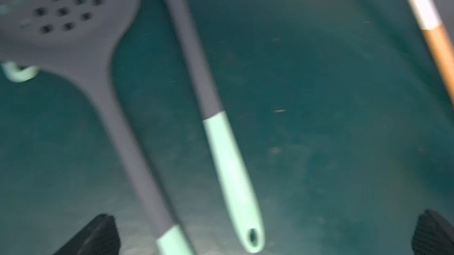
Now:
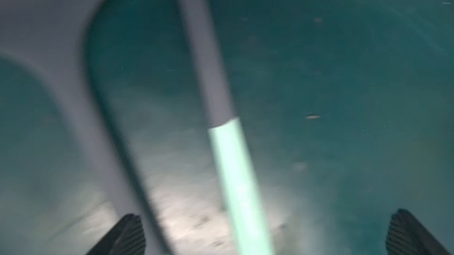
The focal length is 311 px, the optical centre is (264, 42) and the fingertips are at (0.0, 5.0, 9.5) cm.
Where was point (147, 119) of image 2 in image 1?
[158, 119]
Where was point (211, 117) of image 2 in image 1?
[204, 111]
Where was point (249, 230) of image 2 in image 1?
[240, 199]
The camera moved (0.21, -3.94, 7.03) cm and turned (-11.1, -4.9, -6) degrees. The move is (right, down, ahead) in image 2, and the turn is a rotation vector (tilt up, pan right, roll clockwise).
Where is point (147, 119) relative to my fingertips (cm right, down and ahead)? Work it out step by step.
In image 1: (158, 119)
Lens distortion: small
With the camera's turn undone = (158, 119) rotated by (11.1, 4.9, 6) degrees = (185, 47)
Shift in y = 47 − 119 = -72 px
Pixels from centre = 47 − 42 = 5 px
Depth = (focal length × move down − pixels from centre × move ahead) / shift = (311 × (-3.94) − 5 × 7.03) / (-72) = (-1225.34 − 35.15) / (-72) = -1260.49 / (-72) = 17.5 cm
Right of the camera ≈ -6.6 cm
Down from the camera ≈ 4.1 cm
Offset = (right, down, depth) − fingertips = (-6.6, 4.1, 17.5) − (0.0, 5.0, 9.5) = (-6.6, -0.9, 8.0) cm
If I closed now, would that point be between the fingertips? no
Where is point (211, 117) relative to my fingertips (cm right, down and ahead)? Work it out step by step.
In image 1: (204, 111)
Lens distortion: small
With the camera's turn undone = (204, 111) rotated by (11.1, 4.9, 6) degrees = (229, 44)
Shift in y = 44 − 117 = -73 px
Pixels from centre = 44 − 42 = 2 px
Depth = (focal length × move down − pixels from centre × move ahead) / shift = (311 × (-3.94) − 2 × 7.03) / (-73) = (-1225.34 − 14.06) / (-73) = -1239.4 / (-73) = 17.0 cm
Right of the camera ≈ -2.9 cm
Down from the camera ≈ 3.8 cm
Offset = (right, down, depth) − fingertips = (-2.9, 3.8, 17.0) − (0.0, 5.0, 9.5) = (-2.9, -1.2, 7.5) cm
If I closed now, would that point be between the fingertips? no
